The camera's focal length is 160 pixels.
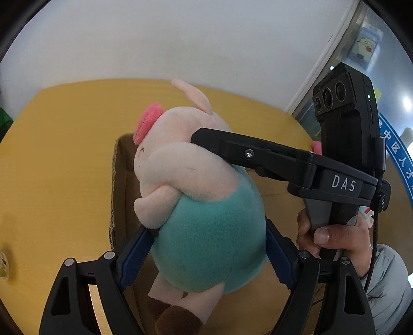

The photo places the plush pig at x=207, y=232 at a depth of eighty-four millimetres.
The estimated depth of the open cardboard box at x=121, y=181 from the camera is two hundred four millimetres.
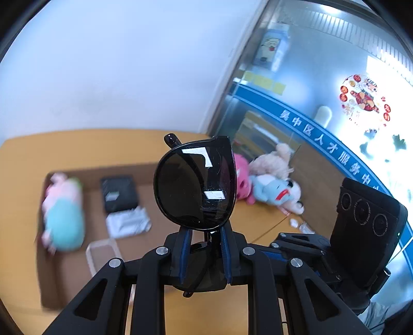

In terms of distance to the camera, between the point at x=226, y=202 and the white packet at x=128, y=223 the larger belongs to the white packet at x=128, y=223.
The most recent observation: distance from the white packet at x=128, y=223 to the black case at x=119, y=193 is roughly eighty-five millimetres
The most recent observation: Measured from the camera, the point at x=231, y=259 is seventy-one millimetres away.
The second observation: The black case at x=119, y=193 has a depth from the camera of three hundred seventy-four millimetres.
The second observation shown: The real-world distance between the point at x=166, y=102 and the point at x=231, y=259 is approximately eight hundred ninety-seven millimetres.
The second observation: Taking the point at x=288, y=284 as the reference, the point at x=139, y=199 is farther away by three hundred eighty-five millimetres.
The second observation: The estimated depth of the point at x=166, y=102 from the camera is seven hundred ninety-nine millimetres.
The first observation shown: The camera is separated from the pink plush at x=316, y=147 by five hundred fifty-one millimetres.
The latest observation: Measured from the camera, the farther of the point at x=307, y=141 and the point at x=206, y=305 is the point at x=307, y=141.
